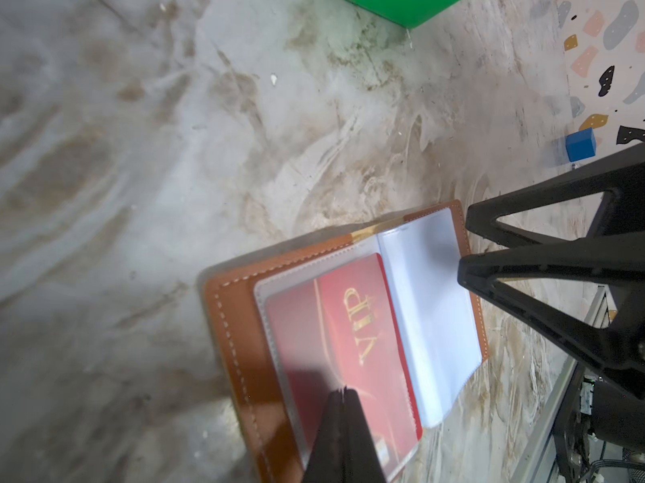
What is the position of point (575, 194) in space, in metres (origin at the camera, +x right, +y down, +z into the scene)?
(0.121, -0.021, 0.122)

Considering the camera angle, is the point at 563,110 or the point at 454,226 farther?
the point at 563,110

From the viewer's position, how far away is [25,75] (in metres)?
0.070

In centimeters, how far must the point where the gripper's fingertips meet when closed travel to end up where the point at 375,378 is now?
2.3

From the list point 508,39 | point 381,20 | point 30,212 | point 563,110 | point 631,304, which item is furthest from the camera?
point 563,110

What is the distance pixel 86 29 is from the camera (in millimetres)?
77

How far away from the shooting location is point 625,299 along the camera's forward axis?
9.3 centimetres

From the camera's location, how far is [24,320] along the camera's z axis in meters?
0.065

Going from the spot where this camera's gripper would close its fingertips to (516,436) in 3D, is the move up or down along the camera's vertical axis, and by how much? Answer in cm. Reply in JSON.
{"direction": "down", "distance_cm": 9.7}

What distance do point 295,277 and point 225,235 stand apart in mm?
27

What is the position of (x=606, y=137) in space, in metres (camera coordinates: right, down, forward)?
(0.528, -0.182, 0.471)

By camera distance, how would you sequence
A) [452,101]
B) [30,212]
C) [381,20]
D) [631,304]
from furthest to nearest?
[452,101], [381,20], [631,304], [30,212]

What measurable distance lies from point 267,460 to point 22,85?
0.114 meters

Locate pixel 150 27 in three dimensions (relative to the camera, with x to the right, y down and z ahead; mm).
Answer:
(-50, -58, 86)

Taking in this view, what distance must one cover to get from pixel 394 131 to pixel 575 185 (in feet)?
0.296

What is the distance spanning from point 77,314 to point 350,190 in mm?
99

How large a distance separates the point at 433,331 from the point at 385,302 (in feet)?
0.136

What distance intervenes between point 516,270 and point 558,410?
0.937 feet

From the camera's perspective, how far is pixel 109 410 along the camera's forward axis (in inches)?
2.79

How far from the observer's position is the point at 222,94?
9.6cm

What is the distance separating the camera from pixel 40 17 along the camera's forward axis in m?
0.073

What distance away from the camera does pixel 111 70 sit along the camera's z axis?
3.12 inches

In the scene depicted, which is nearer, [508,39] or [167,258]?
[167,258]

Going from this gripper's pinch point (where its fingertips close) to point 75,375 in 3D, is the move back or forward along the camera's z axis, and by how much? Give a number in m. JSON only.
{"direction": "back", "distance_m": 0.025}

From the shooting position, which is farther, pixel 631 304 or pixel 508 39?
pixel 508 39

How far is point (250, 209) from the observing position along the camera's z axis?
9.7 cm

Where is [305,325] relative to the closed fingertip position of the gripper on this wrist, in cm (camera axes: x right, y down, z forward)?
(-1.3, -2.5, 0.4)
